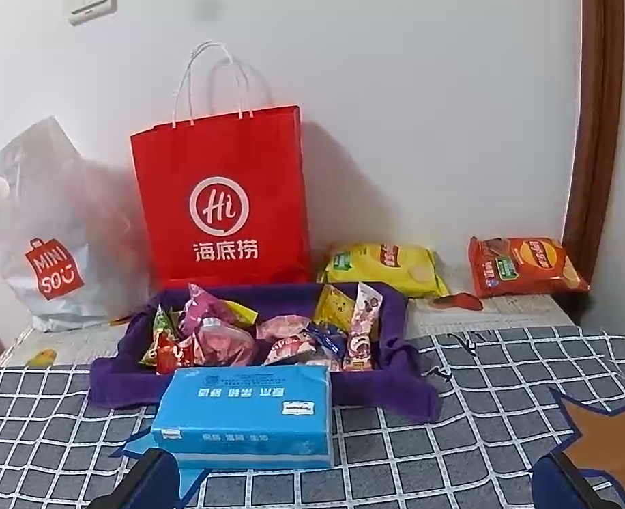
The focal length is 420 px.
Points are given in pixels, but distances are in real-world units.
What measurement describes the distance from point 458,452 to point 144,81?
65.6cm

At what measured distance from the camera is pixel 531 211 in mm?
661

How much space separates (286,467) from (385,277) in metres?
0.332

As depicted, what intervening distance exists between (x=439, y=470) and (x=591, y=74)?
62.7 centimetres

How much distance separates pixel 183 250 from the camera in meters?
0.592

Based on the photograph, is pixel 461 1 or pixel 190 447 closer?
pixel 190 447

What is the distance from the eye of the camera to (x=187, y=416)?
1.080 ft

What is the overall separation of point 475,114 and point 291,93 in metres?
0.283

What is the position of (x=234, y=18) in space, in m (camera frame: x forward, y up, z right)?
(0.554, 0.356, -0.122)

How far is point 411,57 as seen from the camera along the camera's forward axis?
1.883ft

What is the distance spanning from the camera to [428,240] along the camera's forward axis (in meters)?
0.689

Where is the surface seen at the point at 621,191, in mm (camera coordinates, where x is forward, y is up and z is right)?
(536, 125, 482)

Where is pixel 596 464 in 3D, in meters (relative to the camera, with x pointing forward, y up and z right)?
(0.284, -0.182, 0.259)

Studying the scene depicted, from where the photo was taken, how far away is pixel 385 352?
16.95 inches

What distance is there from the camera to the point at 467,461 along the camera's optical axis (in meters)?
0.319

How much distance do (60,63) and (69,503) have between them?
646mm

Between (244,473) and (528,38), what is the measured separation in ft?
2.310

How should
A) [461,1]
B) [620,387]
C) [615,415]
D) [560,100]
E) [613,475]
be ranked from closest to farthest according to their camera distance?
[613,475]
[615,415]
[620,387]
[461,1]
[560,100]

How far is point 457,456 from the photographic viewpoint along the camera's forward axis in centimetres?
32.7

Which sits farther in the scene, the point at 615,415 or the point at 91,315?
the point at 91,315

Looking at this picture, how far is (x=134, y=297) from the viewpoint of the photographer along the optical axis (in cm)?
61.1

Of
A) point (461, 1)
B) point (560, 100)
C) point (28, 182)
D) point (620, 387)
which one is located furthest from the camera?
point (560, 100)

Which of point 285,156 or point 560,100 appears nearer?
point 285,156
